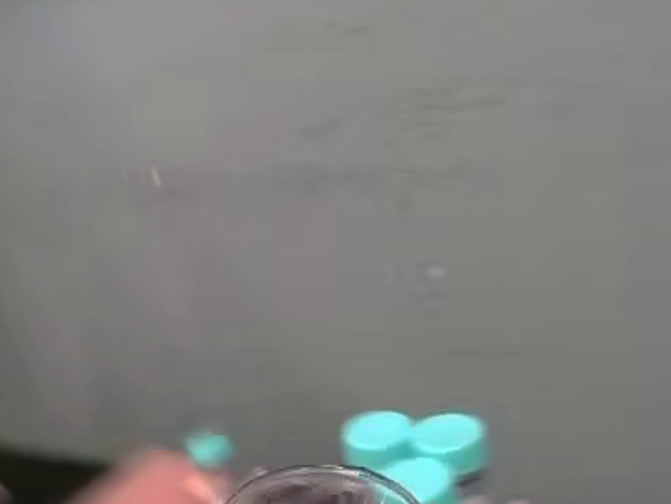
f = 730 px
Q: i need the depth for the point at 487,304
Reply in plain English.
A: Approximately 0.716 metres.
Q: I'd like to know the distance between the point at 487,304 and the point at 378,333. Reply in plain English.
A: Roughly 0.130 metres.
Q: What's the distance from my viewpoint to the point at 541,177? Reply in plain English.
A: Roughly 0.646 metres.
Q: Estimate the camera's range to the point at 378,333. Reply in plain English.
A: 0.791 metres from the camera.
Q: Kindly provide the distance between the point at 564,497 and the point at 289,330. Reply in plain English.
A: It's about 0.342 metres.
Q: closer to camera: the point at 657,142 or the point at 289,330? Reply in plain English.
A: That would be the point at 657,142.
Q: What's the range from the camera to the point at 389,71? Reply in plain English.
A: It's 0.671 metres away.
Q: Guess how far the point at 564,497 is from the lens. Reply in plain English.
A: Looks like 0.763 metres.
